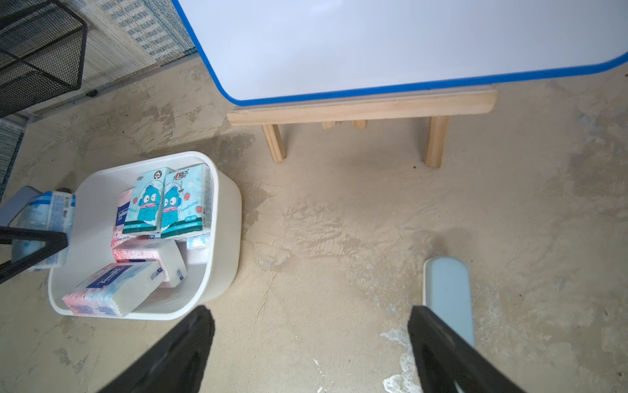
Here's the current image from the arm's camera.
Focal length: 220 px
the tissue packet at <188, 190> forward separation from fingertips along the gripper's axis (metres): 0.162
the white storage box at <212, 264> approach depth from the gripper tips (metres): 0.099
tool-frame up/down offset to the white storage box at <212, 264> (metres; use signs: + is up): -0.063
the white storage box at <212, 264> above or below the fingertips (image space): above
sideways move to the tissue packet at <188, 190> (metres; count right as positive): -0.140
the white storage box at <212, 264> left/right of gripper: left
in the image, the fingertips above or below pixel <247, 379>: above
